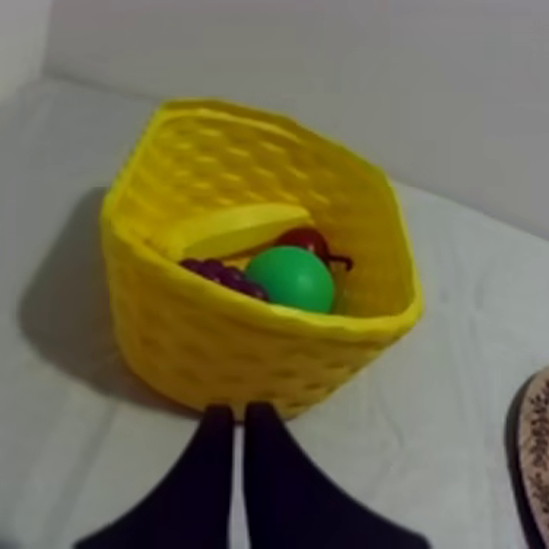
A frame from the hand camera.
- distance between the yellow basket at (221,348) and the green fruit at (289,272) (centimetres): 10.4
- the green fruit or the banana in front: green fruit
- the yellow basket - width (centimetres): 15.8
- the yellow basket z distance from camera (centimetres): 26.8
